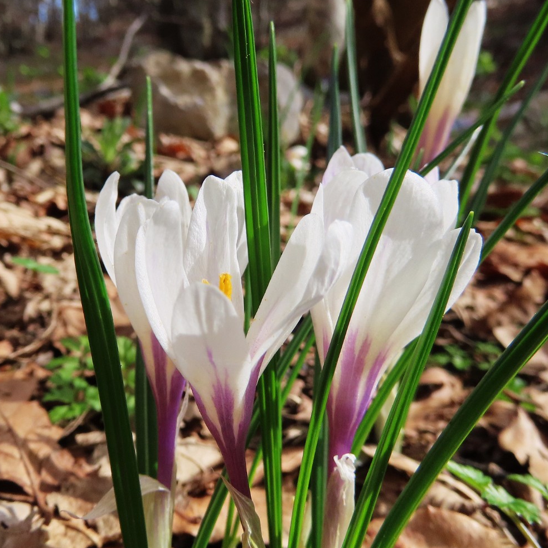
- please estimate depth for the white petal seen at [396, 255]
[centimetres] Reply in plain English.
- It's roughly 14 cm from the lens.
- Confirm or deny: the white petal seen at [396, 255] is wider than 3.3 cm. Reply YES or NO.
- NO
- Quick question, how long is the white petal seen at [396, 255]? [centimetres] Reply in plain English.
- My estimate is 3 cm.
